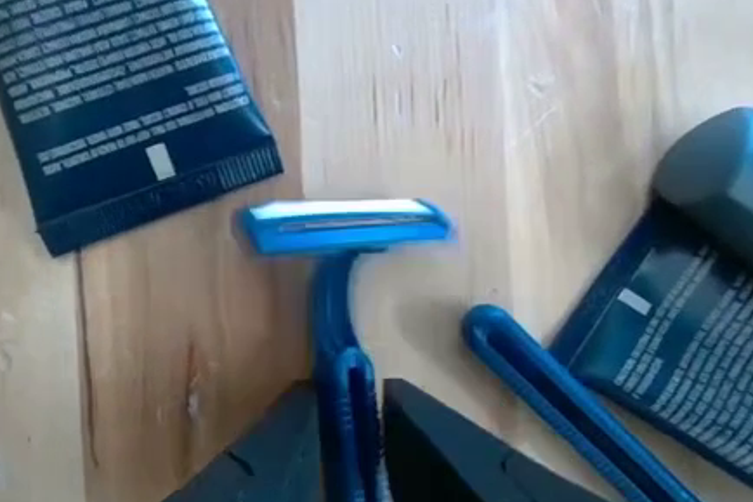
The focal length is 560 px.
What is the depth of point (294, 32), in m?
0.110
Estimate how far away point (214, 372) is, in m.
0.107
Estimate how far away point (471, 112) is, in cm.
11.7
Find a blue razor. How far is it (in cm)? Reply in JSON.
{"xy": [346, 224], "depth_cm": 10.4}
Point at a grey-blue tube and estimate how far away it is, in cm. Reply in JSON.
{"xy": [724, 320], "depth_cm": 11.5}
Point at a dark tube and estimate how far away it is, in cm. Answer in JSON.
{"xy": [127, 94], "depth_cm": 9.5}
